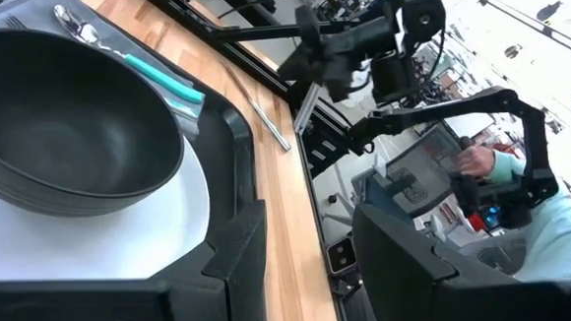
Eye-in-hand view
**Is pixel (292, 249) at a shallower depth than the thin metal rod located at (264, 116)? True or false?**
true

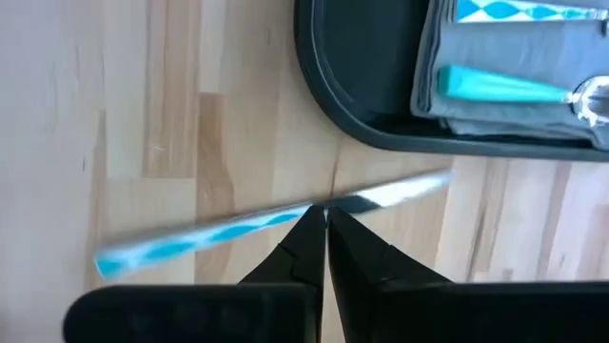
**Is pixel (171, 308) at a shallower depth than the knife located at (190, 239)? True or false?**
true

